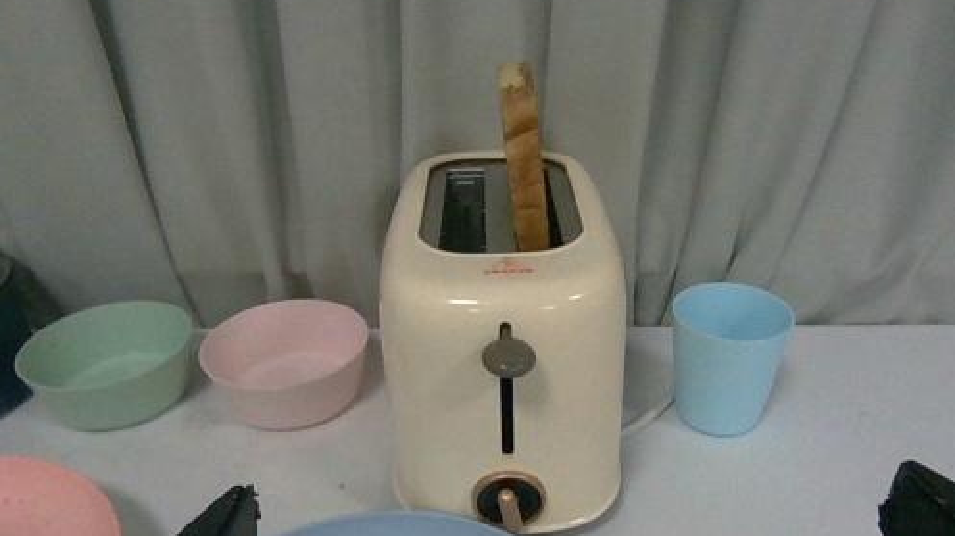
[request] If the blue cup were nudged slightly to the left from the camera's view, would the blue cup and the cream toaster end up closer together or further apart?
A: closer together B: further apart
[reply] A
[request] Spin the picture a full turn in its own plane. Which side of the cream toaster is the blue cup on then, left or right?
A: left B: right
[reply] B
